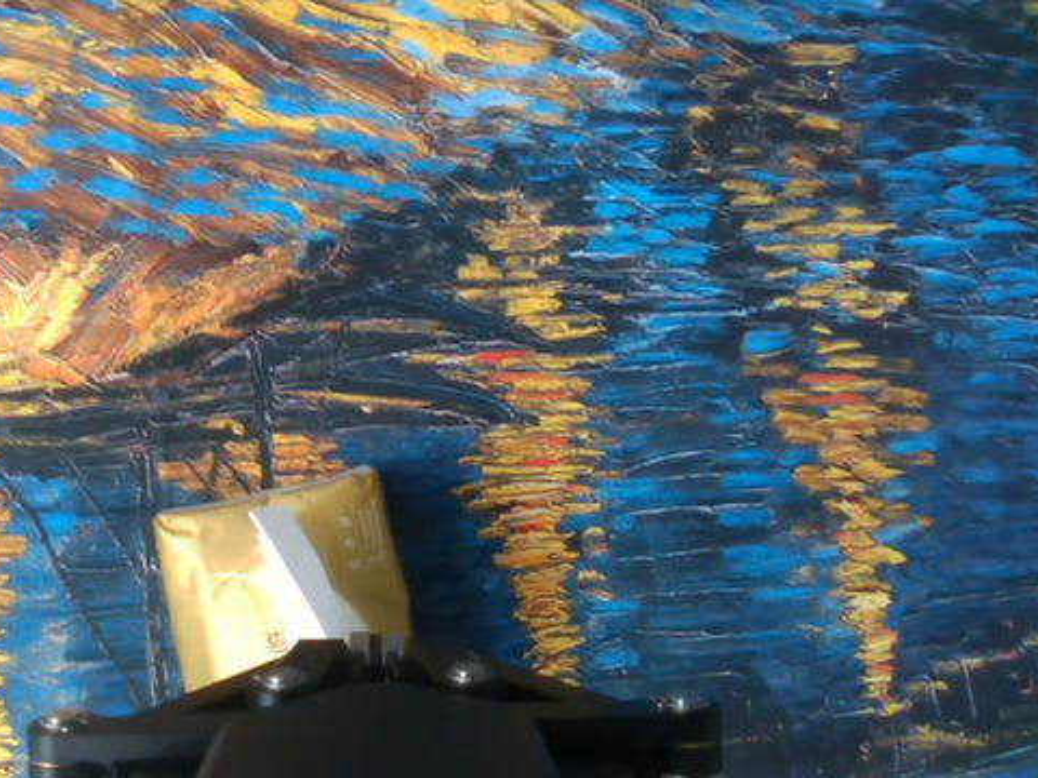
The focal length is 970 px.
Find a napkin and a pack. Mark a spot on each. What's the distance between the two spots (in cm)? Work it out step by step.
Napkin: at (308, 571), depth ≈ 31.9 cm
Pack: at (225, 595), depth ≈ 36.2 cm
Difference across the image ≈ 3.8 cm
Depth difference = 36.2 - 31.9 = 4.3 cm
Distance = √(difference across the image² + depth difference²) = √(3.8² + 4.3²) = 5.7 cm
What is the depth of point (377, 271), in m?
0.437
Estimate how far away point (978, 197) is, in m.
0.450
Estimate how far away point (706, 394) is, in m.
0.436
